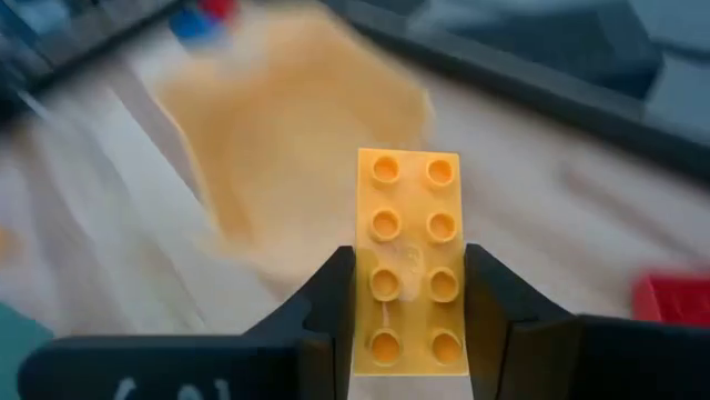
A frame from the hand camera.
What move do the gripper fingers need, in their own frame, to reach the yellow block at [409, 261]? Answer in a sentence. Measured from the fingertips in the gripper frame, the yellow block at [409, 261] lies 0.3 cm to the right, 0.8 cm up and 1.2 cm back.
